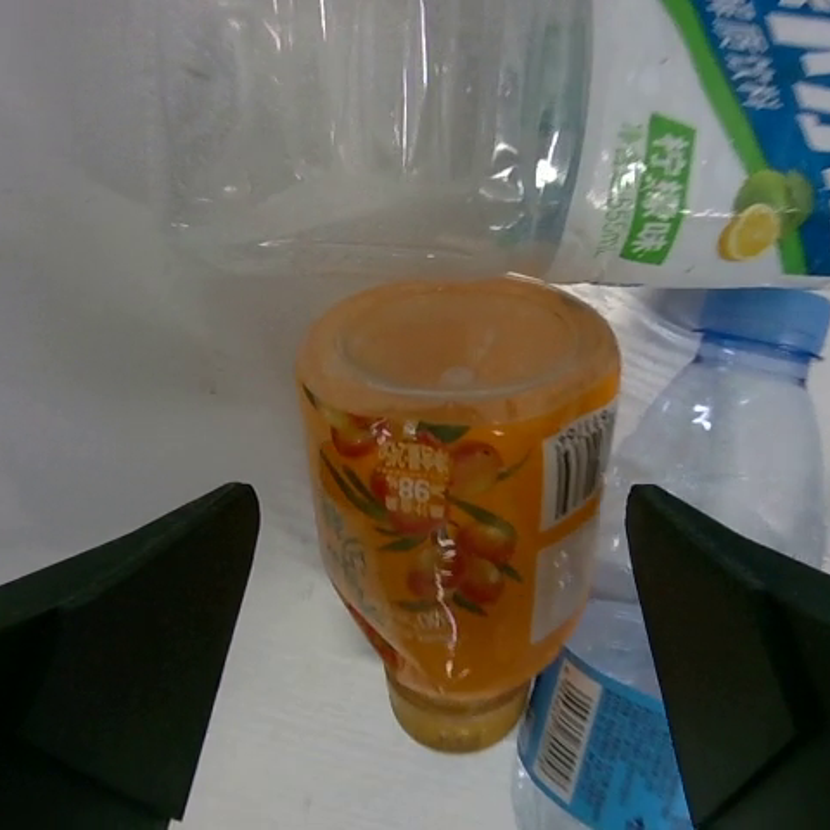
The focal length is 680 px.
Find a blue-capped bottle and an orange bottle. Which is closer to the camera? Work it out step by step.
Blue-capped bottle: at (739, 459), depth ≈ 20.4 cm
Orange bottle: at (452, 502), depth ≈ 11.3 cm
Compare the depths: 11.3 < 20.4
Closer to the camera: orange bottle
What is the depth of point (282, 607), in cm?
19.0
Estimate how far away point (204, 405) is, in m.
0.168
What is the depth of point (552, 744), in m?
0.167
